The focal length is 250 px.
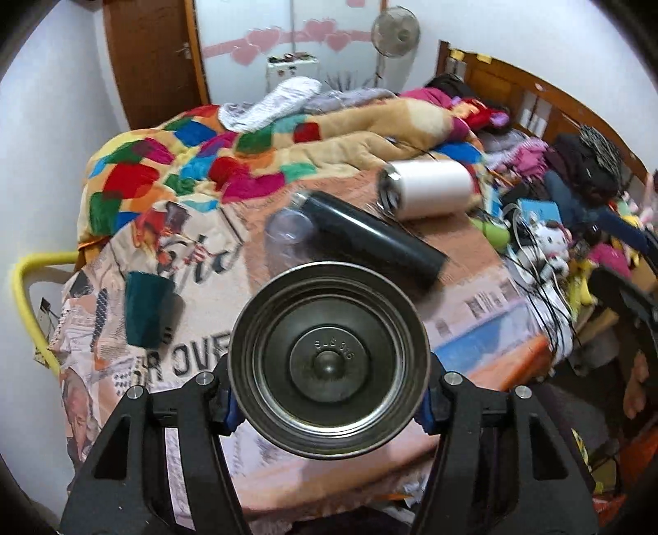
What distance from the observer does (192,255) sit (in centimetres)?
39.8

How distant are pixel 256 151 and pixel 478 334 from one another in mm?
701

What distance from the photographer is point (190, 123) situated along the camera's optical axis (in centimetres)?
73.6

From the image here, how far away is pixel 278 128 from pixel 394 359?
769mm

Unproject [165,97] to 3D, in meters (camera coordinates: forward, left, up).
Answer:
(1.677, 1.611, 1.649)

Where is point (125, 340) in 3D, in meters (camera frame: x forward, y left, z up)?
(0.349, 0.389, -0.143)

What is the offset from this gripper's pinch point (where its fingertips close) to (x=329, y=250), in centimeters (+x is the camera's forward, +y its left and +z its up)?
(18.7, 0.0, 5.4)

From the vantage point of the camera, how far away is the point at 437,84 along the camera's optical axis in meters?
1.086

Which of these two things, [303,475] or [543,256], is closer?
[303,475]

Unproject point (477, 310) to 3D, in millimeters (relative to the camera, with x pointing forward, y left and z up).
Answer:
(286, -193, -59)

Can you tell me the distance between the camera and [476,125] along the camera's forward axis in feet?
2.640

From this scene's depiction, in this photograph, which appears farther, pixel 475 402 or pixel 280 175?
pixel 280 175

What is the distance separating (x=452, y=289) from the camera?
1.000 ft

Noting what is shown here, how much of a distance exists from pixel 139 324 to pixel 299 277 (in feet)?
0.833

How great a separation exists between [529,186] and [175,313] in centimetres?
107.9

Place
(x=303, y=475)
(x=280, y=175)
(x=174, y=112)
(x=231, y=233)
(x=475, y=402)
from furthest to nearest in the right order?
(x=174, y=112) → (x=280, y=175) → (x=231, y=233) → (x=303, y=475) → (x=475, y=402)

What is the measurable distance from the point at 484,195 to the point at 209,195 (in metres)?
0.871

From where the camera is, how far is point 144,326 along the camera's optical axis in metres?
0.228

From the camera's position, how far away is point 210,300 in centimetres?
30.0

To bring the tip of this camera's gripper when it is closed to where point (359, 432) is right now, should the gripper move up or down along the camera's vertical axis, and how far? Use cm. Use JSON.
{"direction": "down", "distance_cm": 2.3}

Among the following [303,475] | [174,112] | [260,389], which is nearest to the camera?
[260,389]

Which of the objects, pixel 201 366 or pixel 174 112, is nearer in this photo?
pixel 201 366

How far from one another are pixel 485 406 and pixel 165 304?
0.316m

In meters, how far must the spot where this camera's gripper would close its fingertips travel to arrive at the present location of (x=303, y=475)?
0.185

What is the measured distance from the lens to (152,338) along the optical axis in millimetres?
237

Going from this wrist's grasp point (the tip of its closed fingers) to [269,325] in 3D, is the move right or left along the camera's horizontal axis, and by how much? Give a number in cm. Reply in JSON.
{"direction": "left", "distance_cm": 2.3}

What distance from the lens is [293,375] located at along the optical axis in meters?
0.093
